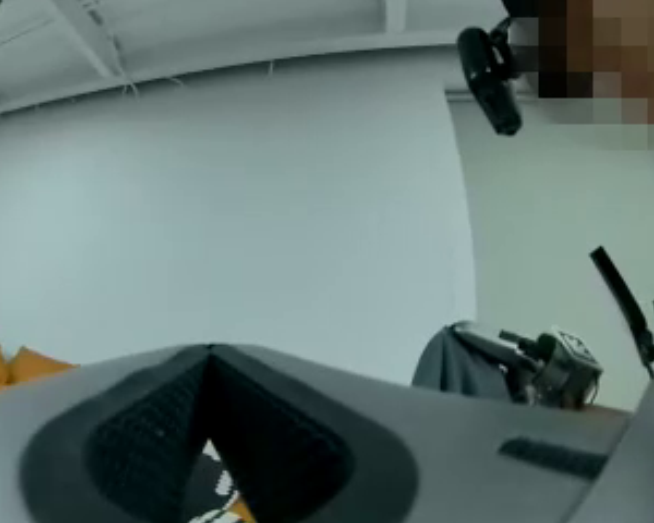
Let me know the depth of the surface at (343, 5). Roughly is fine. Use a full sentence.
Along the camera's viewing axis, the surface at (343, 5) is 1.4 m out.
Which one is closer to the lens, the surface at (29, 31) or the surface at (5, 365), in this image? Use a full sentence.
Checking the surface at (29, 31) against the surface at (5, 365), the one with less depth is the surface at (5, 365).
What's the depth to the surface at (107, 190)? Roughly is fine. Use a full sentence.
Seen from the camera, the surface at (107, 190) lies at a depth of 1.5 m.
distance the surface at (29, 31) and the surface at (393, 73)
Roughly is fine. Use a full sentence.
From the surface at (29, 31) to the surface at (393, 73) it is 2.4 m.
What is the distance between the camera and the surface at (393, 73)? Roughly is fine. Use a full sentence.
The depth of the surface at (393, 73) is 1.6 m.
How far do you reckon the surface at (107, 190) is from the surface at (5, 365)? Roughly is fine. Use a full sentence.
The 3D distance between the surface at (107, 190) and the surface at (5, 365) comes to 1.1 m.
